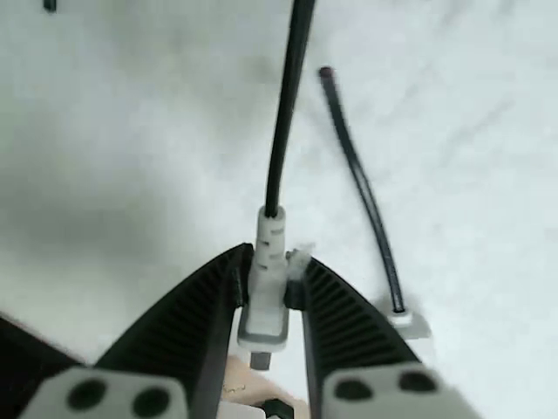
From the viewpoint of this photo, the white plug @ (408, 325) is 19.2 centimeters away.
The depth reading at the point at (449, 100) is 15.4 centimeters.
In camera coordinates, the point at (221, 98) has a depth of 15.4 centimeters.
